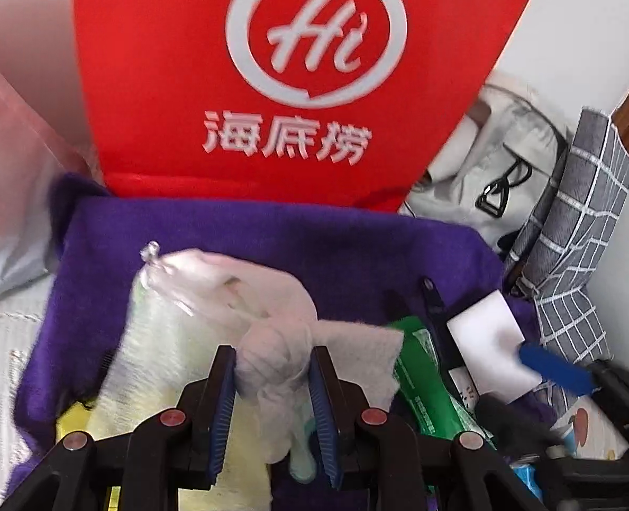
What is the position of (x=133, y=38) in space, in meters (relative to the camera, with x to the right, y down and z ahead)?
(-0.075, -0.099, 0.104)

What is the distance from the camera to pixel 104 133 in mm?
143

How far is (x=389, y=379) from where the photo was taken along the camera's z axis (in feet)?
0.46

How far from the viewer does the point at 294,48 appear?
0.13 meters

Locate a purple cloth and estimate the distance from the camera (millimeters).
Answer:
[277, 245], 219 millimeters

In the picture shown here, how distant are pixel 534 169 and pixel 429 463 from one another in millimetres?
280

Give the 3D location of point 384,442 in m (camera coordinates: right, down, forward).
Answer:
(0.018, 0.044, 0.068)

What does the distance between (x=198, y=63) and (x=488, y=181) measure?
25.1cm

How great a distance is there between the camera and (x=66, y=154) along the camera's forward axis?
0.16 metres

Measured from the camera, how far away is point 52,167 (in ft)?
0.48

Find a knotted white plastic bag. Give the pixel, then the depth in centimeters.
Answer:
(272, 345), 11.7 centimeters

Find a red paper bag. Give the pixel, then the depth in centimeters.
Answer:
(277, 65), 13.6 centimeters

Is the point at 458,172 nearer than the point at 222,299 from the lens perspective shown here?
No

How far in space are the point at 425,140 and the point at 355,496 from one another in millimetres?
228

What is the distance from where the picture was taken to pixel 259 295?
13.5cm

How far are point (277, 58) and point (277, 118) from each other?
3.6 cm

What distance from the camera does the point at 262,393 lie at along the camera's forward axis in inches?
4.55

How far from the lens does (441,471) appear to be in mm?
65

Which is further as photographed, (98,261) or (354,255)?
(354,255)

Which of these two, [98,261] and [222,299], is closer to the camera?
[222,299]
